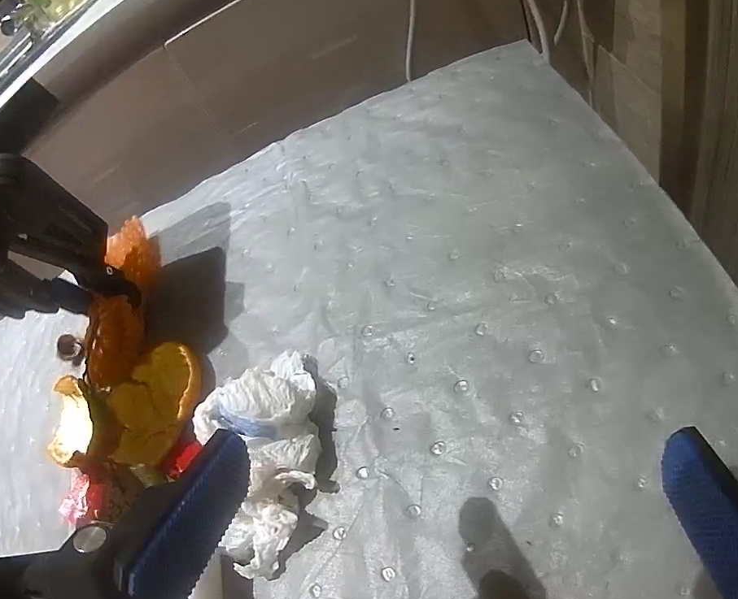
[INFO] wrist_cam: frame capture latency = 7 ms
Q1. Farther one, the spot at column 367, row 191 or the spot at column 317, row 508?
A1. The spot at column 367, row 191.

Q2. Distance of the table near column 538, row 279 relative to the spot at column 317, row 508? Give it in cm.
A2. 14.1 cm.

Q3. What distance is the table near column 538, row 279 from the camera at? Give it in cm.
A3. 21.8 cm.

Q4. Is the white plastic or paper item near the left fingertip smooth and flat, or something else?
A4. Crumpled up

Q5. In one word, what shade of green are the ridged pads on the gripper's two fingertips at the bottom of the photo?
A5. Blue

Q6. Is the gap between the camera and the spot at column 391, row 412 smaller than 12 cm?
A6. No.

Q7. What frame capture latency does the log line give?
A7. The log line gives a frame capture latency of 7 ms.

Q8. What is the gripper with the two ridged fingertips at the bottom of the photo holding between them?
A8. It is holding nothing between its fingertips.

